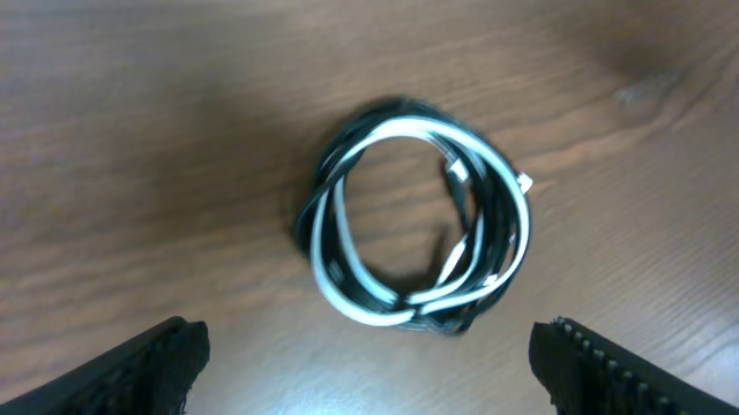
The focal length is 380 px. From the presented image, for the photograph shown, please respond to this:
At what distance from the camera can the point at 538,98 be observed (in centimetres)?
29.0

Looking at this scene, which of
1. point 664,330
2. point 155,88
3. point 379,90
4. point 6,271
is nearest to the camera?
point 6,271

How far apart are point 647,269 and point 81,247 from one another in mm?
368

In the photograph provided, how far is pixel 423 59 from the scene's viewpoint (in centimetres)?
26.8

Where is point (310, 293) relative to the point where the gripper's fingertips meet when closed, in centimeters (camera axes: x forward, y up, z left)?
(11.6, -1.4, 3.4)

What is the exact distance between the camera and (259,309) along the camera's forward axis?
202 millimetres

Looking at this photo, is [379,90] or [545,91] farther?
[545,91]

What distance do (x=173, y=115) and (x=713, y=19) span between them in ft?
1.660

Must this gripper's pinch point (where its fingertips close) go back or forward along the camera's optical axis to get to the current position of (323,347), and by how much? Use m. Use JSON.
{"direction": "forward", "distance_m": 0.111}

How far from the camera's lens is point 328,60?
0.809ft

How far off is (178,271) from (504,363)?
19.8 centimetres

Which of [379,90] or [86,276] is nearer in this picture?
[86,276]

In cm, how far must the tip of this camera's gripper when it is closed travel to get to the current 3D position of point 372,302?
10.4

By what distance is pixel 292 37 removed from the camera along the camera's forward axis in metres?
0.243

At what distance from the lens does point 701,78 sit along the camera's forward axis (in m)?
0.351

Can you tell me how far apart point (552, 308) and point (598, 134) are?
0.486 ft

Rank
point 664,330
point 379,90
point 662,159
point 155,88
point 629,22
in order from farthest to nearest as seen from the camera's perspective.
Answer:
point 629,22
point 662,159
point 664,330
point 379,90
point 155,88

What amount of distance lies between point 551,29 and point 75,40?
33.6 centimetres

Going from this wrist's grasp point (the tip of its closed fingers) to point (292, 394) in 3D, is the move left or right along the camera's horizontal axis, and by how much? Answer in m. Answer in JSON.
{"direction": "left", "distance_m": 0.041}

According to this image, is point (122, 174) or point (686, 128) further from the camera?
point (686, 128)

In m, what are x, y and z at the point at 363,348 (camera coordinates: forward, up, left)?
(0.212, -0.080, 0.005)

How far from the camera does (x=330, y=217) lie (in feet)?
0.662

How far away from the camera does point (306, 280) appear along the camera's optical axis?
21.2cm

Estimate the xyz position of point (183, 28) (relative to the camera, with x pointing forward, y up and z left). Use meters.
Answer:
(0.224, 0.109, 0.114)

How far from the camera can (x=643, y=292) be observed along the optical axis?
276 millimetres

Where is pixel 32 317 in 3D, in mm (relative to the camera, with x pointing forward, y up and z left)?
(174, -51, 159)

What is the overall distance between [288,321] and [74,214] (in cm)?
12.1
